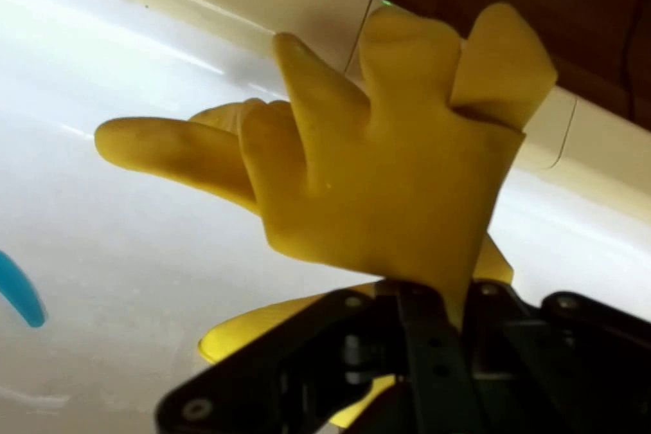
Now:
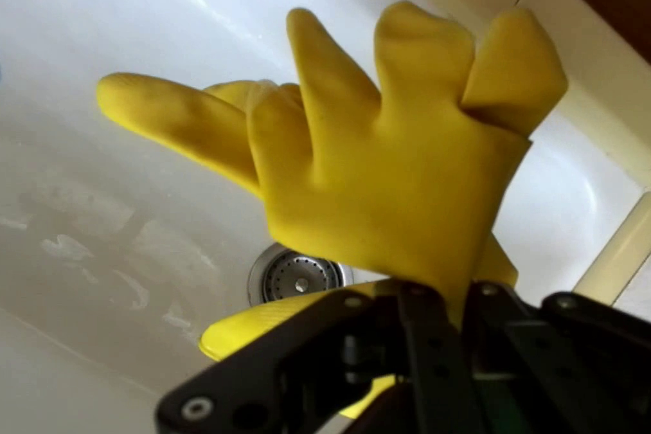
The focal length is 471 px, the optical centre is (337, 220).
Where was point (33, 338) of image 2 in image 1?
out of view
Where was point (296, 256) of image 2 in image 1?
hidden
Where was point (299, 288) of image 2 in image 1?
hidden
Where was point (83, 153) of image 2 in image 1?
[149, 359]
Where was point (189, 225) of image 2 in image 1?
hidden
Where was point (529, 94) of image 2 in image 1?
moved
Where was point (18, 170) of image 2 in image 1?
[88, 399]
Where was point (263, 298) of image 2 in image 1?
out of view
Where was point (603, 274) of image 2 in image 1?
out of view
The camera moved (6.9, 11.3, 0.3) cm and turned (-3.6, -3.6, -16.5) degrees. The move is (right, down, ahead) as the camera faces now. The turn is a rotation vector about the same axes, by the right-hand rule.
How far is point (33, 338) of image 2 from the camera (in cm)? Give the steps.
Match in image 1: out of view, so can't triangulate
Estimated depth ≈ 44.9 cm
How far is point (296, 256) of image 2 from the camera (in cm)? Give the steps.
Match in image 1: hidden, so can't triangulate
Estimated depth ≈ 49.9 cm
